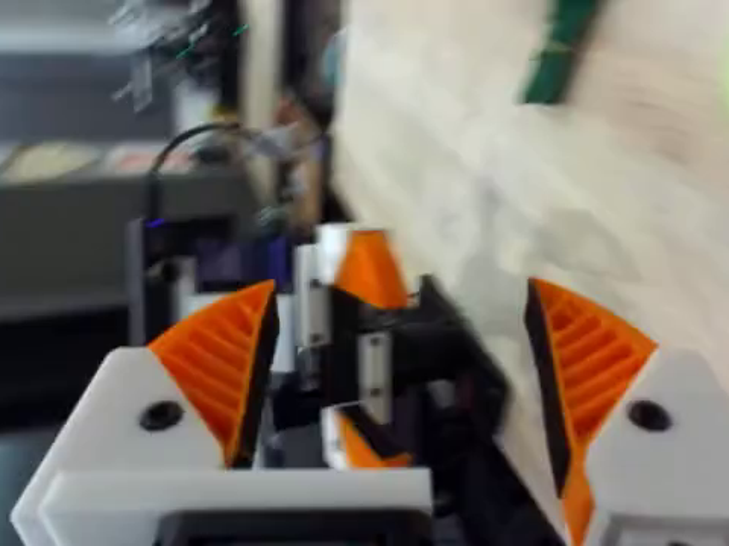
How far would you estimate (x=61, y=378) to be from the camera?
3.164 m

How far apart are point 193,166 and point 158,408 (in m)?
3.247

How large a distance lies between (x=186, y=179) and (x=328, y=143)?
1.768m

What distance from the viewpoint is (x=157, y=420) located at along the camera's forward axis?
4.86 inches

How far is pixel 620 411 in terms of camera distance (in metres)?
0.148

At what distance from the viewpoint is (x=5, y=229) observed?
3.117m

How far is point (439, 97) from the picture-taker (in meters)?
0.587

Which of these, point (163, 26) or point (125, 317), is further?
point (163, 26)

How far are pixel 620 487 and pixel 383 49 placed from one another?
698mm

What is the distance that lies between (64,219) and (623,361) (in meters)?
3.535

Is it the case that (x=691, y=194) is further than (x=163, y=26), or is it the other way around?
(x=163, y=26)

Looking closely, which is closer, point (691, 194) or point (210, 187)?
point (691, 194)

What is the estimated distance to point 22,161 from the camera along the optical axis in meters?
4.528

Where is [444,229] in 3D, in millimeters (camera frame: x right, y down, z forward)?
(87, -47, 603)

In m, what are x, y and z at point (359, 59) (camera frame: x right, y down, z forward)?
(-0.007, -0.320, 0.828)

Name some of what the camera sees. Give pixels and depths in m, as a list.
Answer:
- vegetable [562, 55]: 0.376 m

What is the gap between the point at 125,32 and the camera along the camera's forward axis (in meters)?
4.598

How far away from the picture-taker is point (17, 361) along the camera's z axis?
10.546 ft
